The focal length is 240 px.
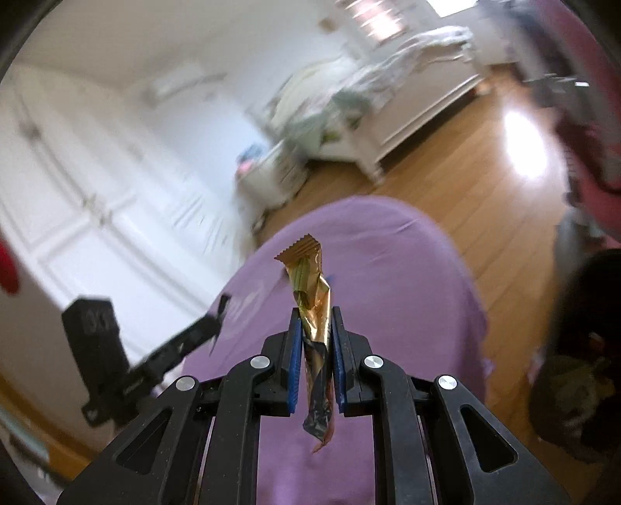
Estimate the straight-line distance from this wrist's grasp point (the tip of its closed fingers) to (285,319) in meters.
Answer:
0.27

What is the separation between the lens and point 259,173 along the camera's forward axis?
2684 millimetres

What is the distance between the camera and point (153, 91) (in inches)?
75.06

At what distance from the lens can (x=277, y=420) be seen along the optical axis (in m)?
0.26

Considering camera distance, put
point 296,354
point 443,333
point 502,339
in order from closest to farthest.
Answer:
point 296,354, point 443,333, point 502,339

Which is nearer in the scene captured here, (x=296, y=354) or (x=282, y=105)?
(x=296, y=354)

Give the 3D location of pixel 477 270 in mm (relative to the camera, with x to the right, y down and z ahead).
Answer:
(648, 44, 773)

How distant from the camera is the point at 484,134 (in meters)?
1.21

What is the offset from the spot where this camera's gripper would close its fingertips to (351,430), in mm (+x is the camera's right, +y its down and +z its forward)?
(38, 130, 59)

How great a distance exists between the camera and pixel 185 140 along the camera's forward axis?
2.36m

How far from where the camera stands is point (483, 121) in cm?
129.7

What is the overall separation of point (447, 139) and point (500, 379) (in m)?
1.69

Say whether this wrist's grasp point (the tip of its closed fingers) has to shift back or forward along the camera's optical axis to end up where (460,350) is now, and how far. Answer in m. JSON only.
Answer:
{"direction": "forward", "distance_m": 0.059}

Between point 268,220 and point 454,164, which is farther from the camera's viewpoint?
point 268,220

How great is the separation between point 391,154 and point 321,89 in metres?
2.07

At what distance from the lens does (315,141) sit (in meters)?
2.32

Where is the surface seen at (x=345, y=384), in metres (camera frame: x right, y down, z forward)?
(0.012, 0.043, 0.074)

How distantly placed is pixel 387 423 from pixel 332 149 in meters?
2.28

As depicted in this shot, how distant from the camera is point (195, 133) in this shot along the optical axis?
2460 millimetres

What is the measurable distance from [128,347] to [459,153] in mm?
1973

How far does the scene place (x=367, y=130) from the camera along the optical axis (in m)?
1.50

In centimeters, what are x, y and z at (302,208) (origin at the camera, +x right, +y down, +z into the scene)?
(-8.8, -52.5, 242.2)

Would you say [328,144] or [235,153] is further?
[235,153]

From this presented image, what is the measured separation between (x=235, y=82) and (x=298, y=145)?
1.47 meters

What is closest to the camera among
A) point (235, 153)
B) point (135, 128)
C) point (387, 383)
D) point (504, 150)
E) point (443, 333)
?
point (387, 383)

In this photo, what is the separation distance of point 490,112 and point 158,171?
2.71 meters

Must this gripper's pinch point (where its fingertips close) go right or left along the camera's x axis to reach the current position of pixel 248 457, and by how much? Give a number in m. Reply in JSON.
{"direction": "left", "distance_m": 0.017}
